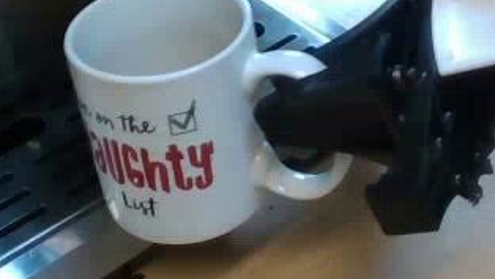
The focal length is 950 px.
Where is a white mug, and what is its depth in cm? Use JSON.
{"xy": [186, 90], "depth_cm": 37.9}
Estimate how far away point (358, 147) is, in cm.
37.1
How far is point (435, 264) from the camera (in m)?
0.512
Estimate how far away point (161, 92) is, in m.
0.377
